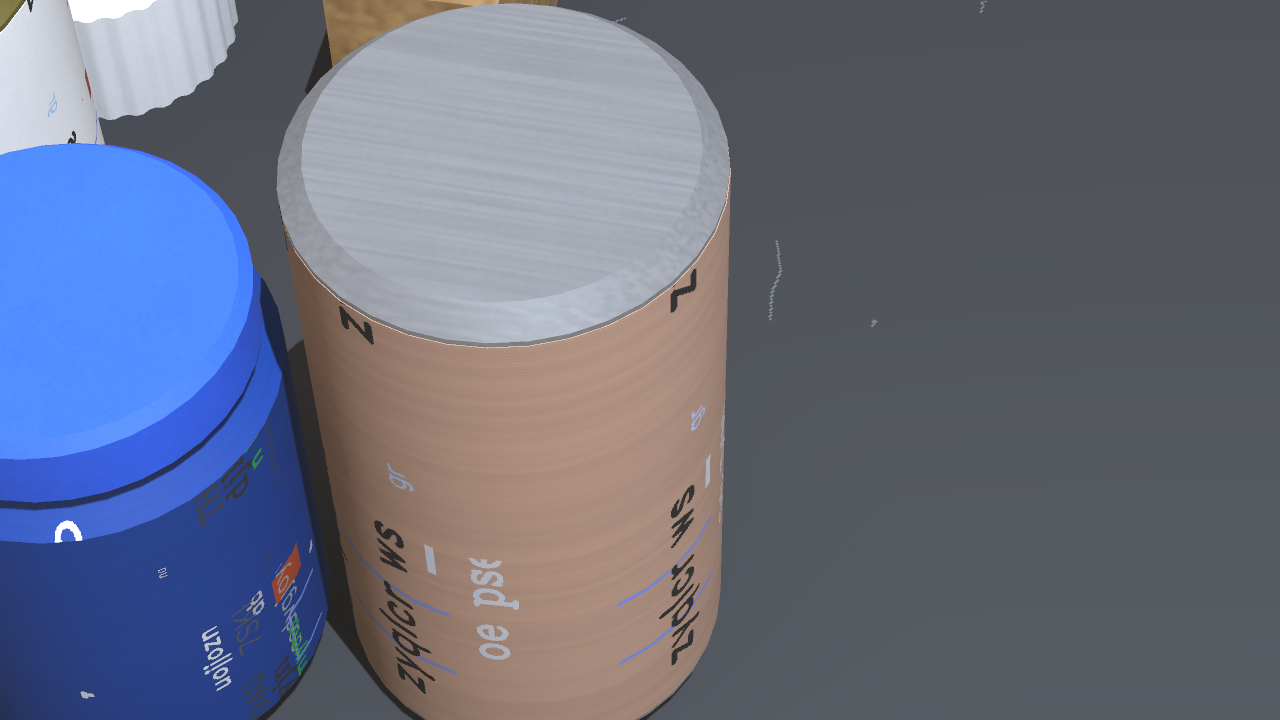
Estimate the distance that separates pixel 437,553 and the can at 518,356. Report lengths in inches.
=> 2.2
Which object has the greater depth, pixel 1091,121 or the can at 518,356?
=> pixel 1091,121
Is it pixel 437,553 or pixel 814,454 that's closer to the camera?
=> pixel 437,553
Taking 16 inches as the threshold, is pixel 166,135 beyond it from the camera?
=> Yep.
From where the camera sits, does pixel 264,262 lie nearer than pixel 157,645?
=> Nope.
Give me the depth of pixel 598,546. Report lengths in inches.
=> 16.1
